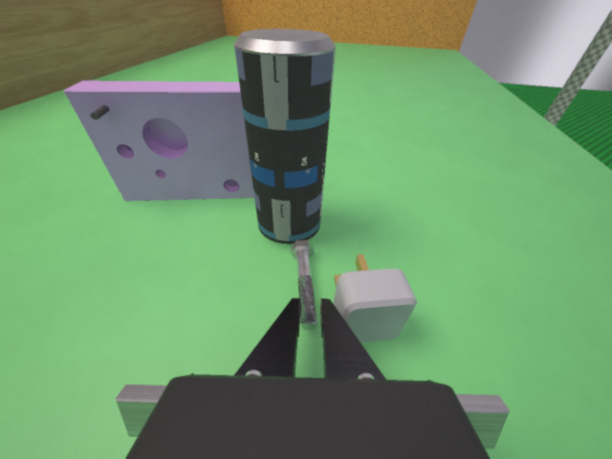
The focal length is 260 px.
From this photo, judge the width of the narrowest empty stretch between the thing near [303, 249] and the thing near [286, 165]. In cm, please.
0.6 cm.
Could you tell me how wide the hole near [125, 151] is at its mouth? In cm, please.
1.3 cm.
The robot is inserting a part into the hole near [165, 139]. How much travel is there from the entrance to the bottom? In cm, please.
1.6 cm.
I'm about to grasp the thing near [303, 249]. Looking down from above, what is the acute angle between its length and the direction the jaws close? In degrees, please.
84°.
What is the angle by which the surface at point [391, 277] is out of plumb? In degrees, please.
90°.
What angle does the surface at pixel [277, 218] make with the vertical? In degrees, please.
0°.
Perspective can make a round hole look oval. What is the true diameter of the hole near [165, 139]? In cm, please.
3.4 cm.
